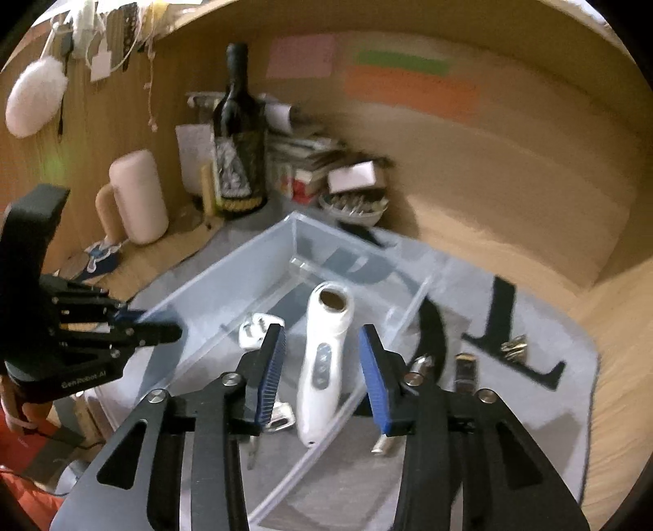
- From where the camera sits, does point (308, 265) lie nearer than point (389, 159)? Write 1 for yes and 0 for no.
- 1
- How far off is point (485, 379) from whoever took this picture? (Unit: m)
- ~0.207 metres
- How far is point (171, 180) beyond point (256, 304) as seen from the camera? (Unit: m)
- ~0.131 metres
- Say the depth of point (336, 86). (Unit: m)
- ~0.343 metres
- How far would I have to move to get from point (256, 304) to point (336, 86) in a straight line? (Unit: m)
- ~0.369 metres
- How far back from the lens is point (188, 243)? (Unit: m)
- ~0.369 metres
- How far do you reckon point (389, 159) is from point (188, 243)? (Unit: m)
- ~0.355 metres
